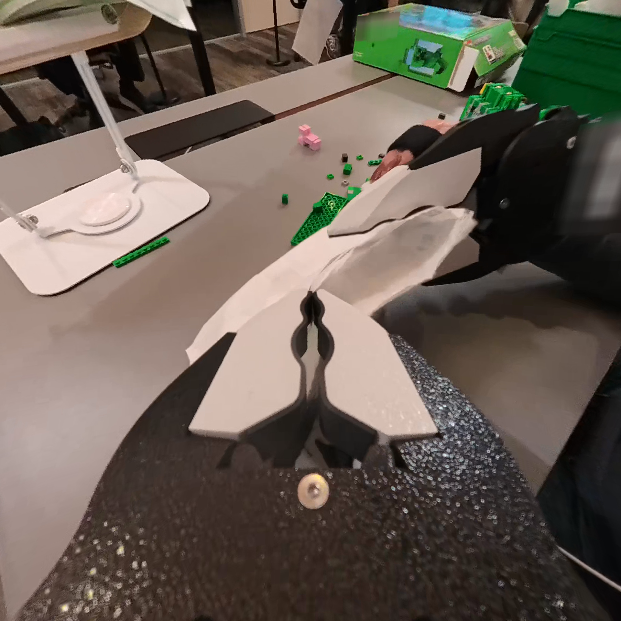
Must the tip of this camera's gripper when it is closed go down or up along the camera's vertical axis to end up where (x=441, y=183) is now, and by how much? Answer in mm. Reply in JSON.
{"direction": "up", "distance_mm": 63}

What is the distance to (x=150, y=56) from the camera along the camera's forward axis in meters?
2.001

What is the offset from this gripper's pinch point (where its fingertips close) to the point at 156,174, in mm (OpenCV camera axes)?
(-227, -192, 240)

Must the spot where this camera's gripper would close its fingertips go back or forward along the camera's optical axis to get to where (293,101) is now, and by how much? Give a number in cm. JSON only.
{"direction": "forward", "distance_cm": 38.9}

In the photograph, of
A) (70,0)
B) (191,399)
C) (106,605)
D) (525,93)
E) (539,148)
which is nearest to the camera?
(106,605)

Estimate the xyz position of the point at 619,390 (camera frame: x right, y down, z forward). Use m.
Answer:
(0.278, 0.072, 0.234)

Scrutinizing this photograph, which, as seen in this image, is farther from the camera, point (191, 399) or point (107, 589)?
point (191, 399)

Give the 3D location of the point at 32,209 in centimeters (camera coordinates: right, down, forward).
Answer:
(-36.1, -13.1, 33.9)

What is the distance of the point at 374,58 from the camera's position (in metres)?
0.624

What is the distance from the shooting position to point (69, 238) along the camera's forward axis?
0.312 m

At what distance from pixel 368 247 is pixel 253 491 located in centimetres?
12.5

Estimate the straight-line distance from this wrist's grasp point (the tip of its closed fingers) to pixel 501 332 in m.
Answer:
0.217

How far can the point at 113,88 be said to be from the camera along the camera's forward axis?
2.168 metres

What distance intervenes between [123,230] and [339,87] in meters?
0.552

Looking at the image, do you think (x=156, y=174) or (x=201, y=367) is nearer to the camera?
(x=201, y=367)

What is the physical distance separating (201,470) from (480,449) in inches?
2.48

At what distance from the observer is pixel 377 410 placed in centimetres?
6.9

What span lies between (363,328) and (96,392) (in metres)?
0.243

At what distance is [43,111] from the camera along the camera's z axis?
2083mm

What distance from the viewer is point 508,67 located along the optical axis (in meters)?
0.594

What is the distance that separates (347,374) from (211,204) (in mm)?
352

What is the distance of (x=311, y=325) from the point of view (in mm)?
237

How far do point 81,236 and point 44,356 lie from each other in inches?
6.14

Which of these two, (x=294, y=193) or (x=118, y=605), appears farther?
(x=294, y=193)

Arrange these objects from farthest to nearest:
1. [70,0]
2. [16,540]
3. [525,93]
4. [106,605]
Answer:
[525,93] > [70,0] > [16,540] > [106,605]

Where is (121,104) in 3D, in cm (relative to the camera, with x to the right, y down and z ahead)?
(-133.2, -144.6, 183.2)

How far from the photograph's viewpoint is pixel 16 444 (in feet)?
0.650
